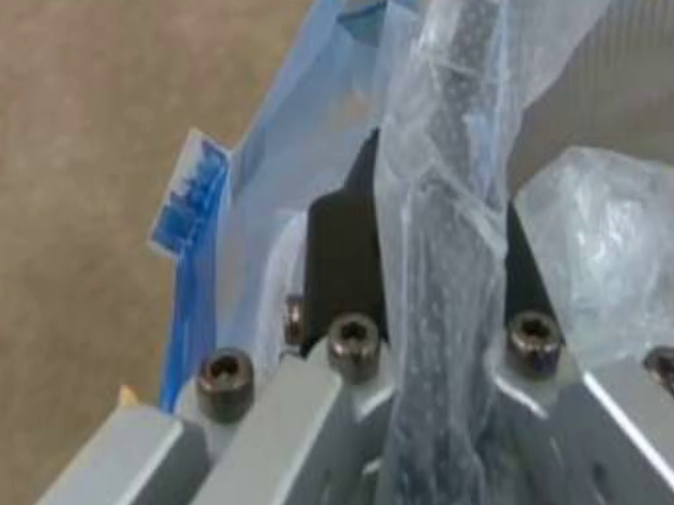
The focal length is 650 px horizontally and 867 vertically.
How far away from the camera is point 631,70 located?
0.679 feet

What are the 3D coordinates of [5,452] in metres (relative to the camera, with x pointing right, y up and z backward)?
(-0.220, -0.100, -0.438)

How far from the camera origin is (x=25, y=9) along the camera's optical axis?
21.22 inches

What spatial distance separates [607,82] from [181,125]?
1.258ft

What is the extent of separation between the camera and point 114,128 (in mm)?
517

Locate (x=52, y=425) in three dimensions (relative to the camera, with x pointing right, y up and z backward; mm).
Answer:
(-193, -88, -447)

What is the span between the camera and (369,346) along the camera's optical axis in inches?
3.88

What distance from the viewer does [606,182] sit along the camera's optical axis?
0.732 feet

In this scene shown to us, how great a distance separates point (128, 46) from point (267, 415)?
1.667ft

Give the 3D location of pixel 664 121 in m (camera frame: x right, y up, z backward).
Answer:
(0.113, 0.034, -0.217)

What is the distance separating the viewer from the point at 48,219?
488 mm

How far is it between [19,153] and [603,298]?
0.447m

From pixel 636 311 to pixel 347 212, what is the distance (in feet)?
0.454

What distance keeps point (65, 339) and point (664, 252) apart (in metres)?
0.394

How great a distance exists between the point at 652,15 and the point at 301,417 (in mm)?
168

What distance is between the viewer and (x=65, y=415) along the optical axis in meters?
0.449

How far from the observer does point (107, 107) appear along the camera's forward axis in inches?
20.53

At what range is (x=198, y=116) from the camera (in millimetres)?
529
